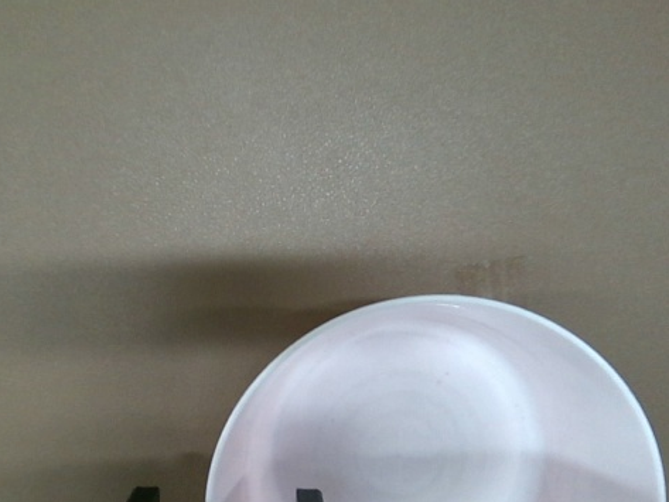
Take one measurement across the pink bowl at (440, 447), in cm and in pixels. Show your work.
Actual size ≈ 11.6 cm
Edges: (210, 470), (662, 470)
Size in pixels = 662 - 210 = 452 px
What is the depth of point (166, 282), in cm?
18.1
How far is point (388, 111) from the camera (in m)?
0.171
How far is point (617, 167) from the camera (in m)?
0.171
